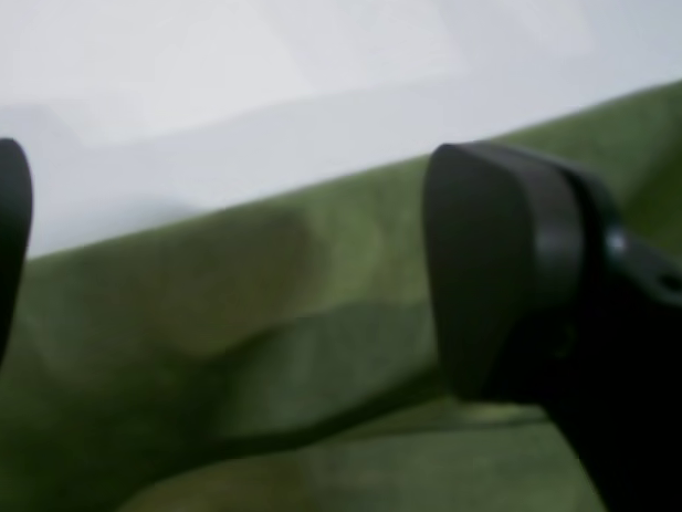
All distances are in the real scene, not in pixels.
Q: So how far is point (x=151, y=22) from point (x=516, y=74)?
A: Approximately 105 mm
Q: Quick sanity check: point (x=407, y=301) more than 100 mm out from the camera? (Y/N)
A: Y
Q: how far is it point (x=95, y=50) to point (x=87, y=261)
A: Approximately 64 mm
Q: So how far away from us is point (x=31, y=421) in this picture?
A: Approximately 153 mm
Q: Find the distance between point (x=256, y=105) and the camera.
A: Approximately 170 mm
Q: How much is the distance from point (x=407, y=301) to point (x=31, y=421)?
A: Approximately 106 mm
